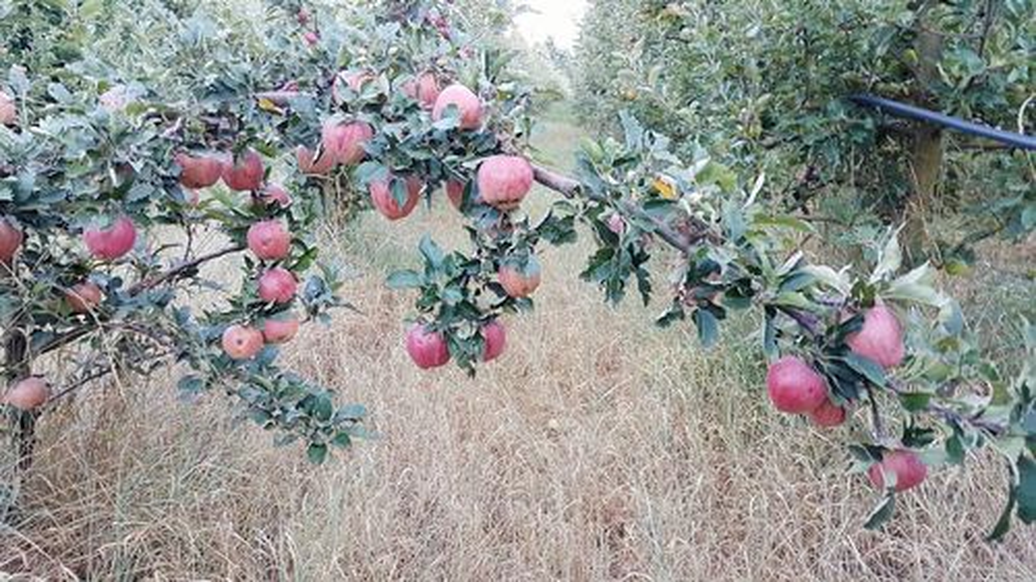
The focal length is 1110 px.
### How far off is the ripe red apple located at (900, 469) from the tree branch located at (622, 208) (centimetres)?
Approximately 45 cm

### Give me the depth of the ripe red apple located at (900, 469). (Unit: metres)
Approximately 1.30 m

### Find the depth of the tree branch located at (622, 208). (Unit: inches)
Approximately 54 in

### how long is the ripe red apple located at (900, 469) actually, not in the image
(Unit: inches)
Approximately 3 in

